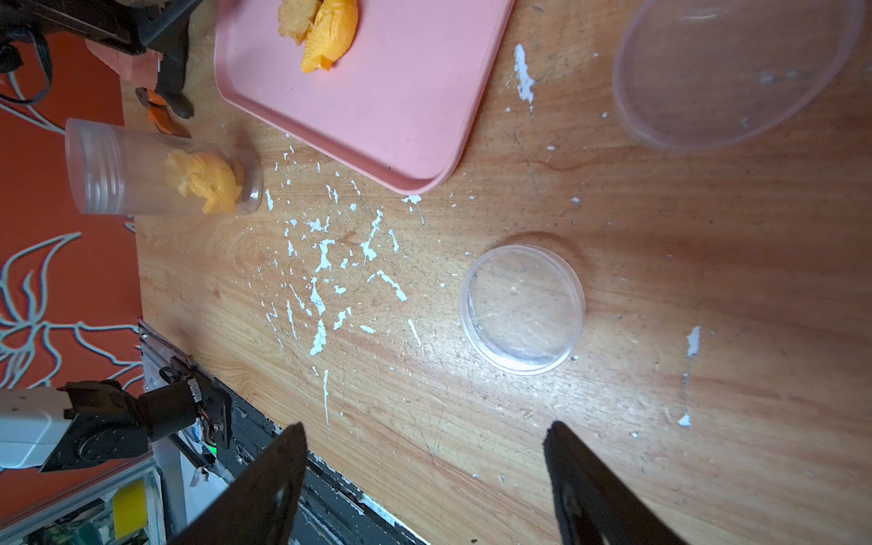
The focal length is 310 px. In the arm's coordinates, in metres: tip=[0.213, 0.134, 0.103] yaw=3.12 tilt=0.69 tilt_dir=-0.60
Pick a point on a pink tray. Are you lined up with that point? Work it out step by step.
Pink tray: pixel (386, 112)
Spot straight below the gripper: (522, 347)
Offset right in the image: about -0.097 m
Offset up in the image: about 0.134 m
Image right, in the arm's axes = (cos(yaw), sin(yaw)) = (cos(3.12), sin(3.12)) = (-1.000, 0.022)
Image up, in the arm's axes = (-sin(yaw), cos(yaw)) = (-0.022, -1.000)
Move = offset right * image right + offset up * image up = -0.097 * (-1.000, 0.022) + 0.134 * (-0.022, -1.000) = (0.094, -0.136) m
Goal = tip + move = (0.213, 0.134) + (0.094, -0.136) = (0.307, -0.002) m
Length of the move = sqrt(0.094^2 + (-0.136)^2) = 0.165 m
Lined up (within 0.02 m)? 0.165 >= 0.02, so no
